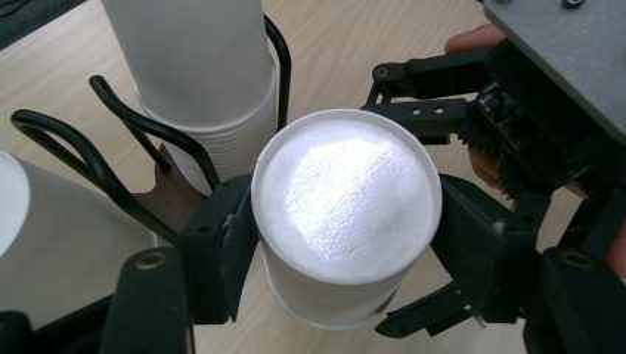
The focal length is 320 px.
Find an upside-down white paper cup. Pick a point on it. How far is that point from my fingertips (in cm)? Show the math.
Where the fingertips would meet: pixel (340, 198), depth ≈ 11.4 cm
Upside-down white paper cup: pixel (347, 214), depth ≈ 8.1 cm
Ahead = object depth - fingertip depth = 8.1 - 11.4 = -3.3 cm
Right of the fingertips ≈ -0.1 cm
Down from the fingertips ≈ 0.2 cm
Straight-line distance = √(ahead² + right² + down²) = √((-3.3)² + (-0.1)² + 0.2²) = 3.3 cm
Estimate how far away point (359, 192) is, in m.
0.08
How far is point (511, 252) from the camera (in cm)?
6.7
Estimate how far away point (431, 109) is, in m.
0.15
